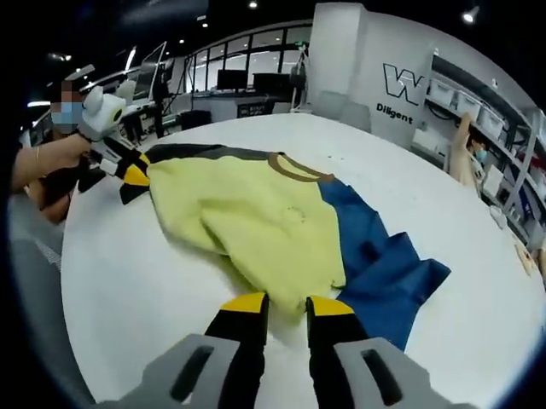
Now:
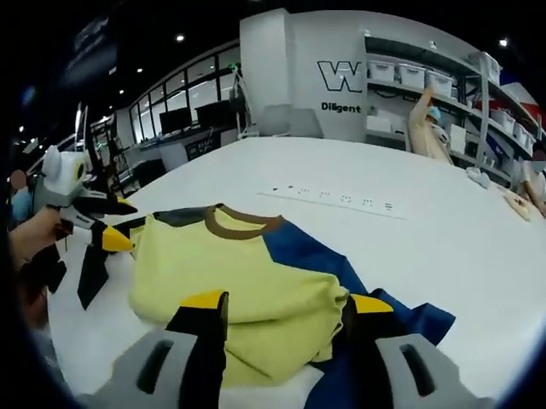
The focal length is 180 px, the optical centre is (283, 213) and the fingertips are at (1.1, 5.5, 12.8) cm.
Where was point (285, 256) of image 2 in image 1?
[333, 200]
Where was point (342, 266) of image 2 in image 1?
[373, 218]
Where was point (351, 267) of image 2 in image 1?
[380, 221]
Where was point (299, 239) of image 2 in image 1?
[345, 193]
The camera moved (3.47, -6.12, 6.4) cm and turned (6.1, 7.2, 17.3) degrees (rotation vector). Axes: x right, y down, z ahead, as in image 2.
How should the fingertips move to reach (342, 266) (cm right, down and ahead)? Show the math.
Same point in image 1: (373, 218)
Lens distortion: too large to triangulate
Estimated depth ≈ 19.2 cm
Right of the camera ≈ 6.8 cm
Down from the camera ≈ 6.0 cm
Offset = (right, down, depth) - fingertips = (6.8, 6.0, 19.2) - (1.1, 5.5, 12.8) = (5.7, 0.5, 6.4) cm
Is that point where the fingertips would close? no
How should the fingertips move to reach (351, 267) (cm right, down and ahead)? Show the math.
Same point in image 1: (380, 221)
Lens distortion: too large to triangulate
Estimated depth ≈ 18.7 cm
Right of the camera ≈ 7.7 cm
Down from the camera ≈ 6.2 cm
Offset = (right, down, depth) - fingertips = (7.7, 6.2, 18.7) - (1.1, 5.5, 12.8) = (6.6, 0.7, 5.9) cm
Is that point where the fingertips would close? no
